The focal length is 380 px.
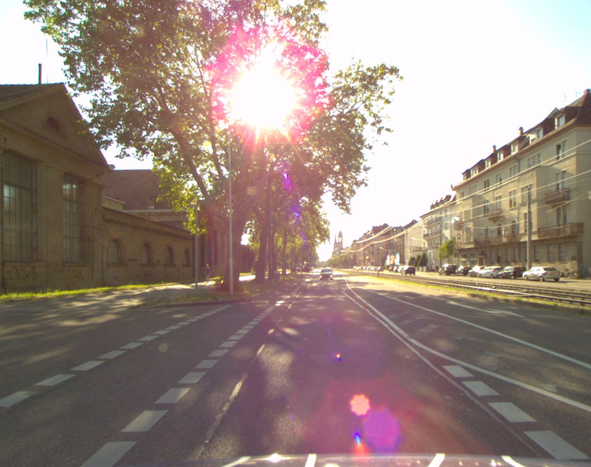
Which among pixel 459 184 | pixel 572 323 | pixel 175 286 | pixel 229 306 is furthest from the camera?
pixel 459 184

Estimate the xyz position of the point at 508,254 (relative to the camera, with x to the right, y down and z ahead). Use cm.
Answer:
(2927, 301, 5033)

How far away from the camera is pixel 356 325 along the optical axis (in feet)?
31.4

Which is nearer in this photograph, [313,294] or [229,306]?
[229,306]

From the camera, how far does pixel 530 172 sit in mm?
43744

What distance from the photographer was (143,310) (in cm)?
1333

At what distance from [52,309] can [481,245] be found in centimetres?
5815

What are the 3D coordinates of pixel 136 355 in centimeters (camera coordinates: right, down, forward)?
(-295, 230, 705)

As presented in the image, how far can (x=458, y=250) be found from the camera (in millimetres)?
74171

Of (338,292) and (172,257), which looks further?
(172,257)

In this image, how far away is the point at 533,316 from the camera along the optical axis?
10.2 metres

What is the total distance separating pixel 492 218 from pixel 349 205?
104 ft

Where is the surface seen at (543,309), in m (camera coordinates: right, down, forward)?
(7.64, 2.34, 11.05)

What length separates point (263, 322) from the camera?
10.8 metres

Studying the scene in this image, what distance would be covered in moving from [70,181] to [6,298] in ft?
32.5

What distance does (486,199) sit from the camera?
57.1 m

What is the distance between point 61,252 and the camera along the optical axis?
21670 mm

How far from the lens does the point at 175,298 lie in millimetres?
18526

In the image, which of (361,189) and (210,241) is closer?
(361,189)

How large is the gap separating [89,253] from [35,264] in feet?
16.0

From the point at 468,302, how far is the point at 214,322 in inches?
389

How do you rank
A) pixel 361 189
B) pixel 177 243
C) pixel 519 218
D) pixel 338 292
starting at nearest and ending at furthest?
pixel 338 292 < pixel 361 189 < pixel 177 243 < pixel 519 218

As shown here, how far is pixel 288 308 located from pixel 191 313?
3.72 metres
